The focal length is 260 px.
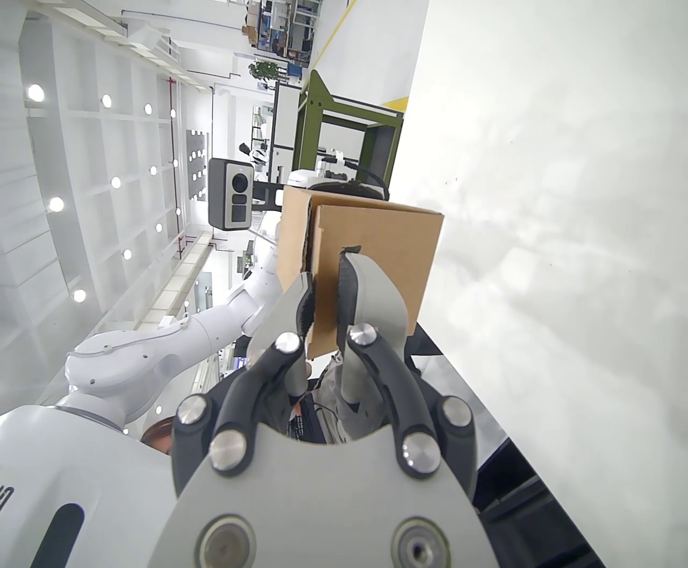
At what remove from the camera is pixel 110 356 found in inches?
14.29

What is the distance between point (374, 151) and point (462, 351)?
3.245 feet

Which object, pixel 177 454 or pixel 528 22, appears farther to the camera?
pixel 528 22

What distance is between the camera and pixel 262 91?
503.9cm

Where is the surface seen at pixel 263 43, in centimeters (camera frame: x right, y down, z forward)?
(-121.8, -388.3, 425.7)

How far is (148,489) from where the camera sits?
0.784 feet

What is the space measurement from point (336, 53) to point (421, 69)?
11.963ft

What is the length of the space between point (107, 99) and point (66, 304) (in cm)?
316.8

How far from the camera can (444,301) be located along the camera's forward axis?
40.6cm

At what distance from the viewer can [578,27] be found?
21.1cm

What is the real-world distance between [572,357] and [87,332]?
5301 mm

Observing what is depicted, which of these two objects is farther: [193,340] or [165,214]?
[165,214]

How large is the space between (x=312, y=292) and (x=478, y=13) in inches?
19.19

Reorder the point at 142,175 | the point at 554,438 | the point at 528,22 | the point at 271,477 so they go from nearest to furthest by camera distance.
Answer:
1. the point at 271,477
2. the point at 554,438
3. the point at 528,22
4. the point at 142,175

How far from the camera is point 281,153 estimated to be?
1.47 metres

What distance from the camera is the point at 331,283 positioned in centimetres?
14.2

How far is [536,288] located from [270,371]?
0.30 m

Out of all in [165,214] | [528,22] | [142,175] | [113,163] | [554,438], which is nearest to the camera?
[554,438]

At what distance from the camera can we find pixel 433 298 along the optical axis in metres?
0.43

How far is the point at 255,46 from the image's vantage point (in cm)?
434.0

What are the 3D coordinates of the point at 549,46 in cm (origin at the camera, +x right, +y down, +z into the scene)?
(22.9, -23.6, 24.2)

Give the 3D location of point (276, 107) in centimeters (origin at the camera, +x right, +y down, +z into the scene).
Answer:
(-31.9, -88.8, 139.1)

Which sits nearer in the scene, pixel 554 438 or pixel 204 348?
pixel 554 438
